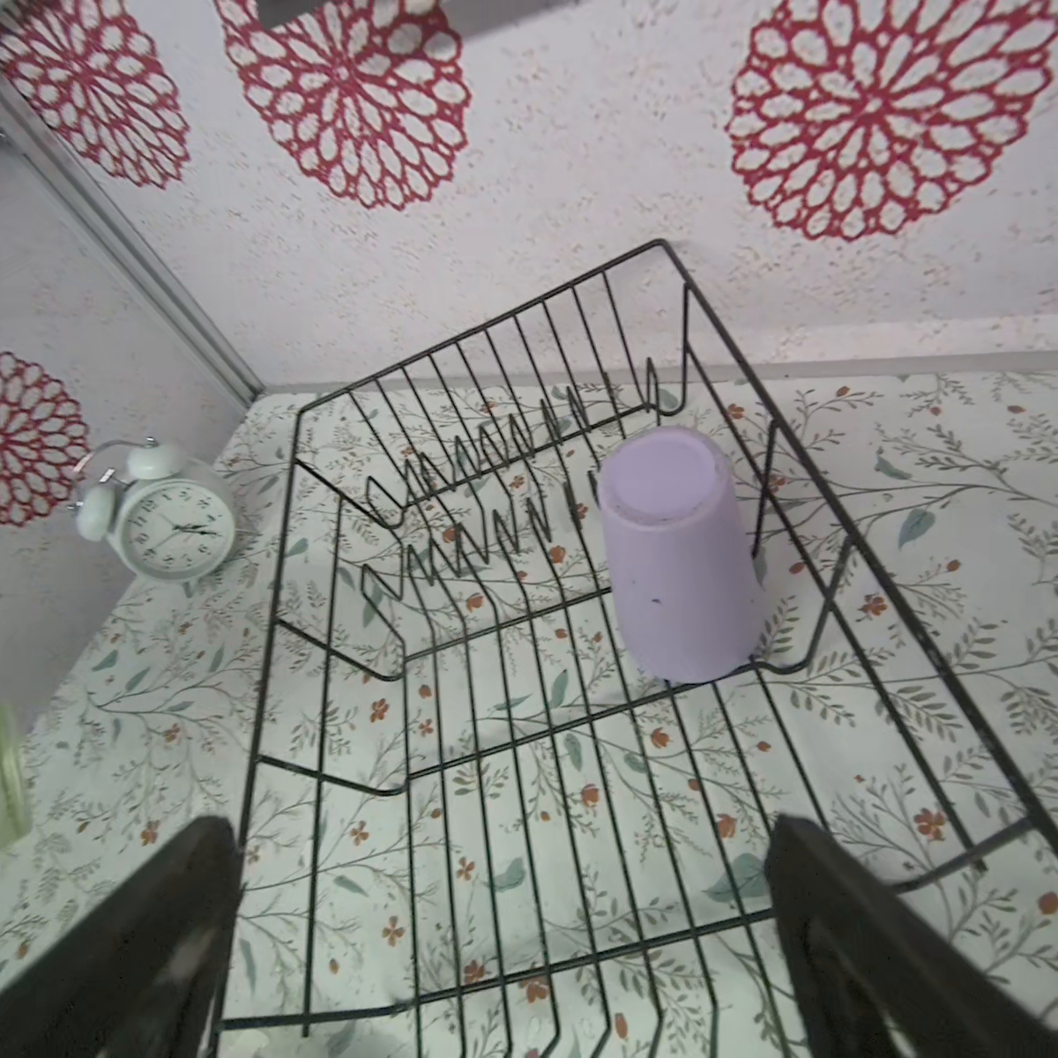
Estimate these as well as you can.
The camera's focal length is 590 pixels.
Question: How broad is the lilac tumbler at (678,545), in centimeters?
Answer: 6.8 centimeters

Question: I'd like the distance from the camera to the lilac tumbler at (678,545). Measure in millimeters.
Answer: 269 millimeters

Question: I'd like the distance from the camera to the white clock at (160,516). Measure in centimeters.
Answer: 56.4 centimeters

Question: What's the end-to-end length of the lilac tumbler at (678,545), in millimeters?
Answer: 142 millimeters

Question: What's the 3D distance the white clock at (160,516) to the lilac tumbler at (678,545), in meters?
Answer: 0.502 meters

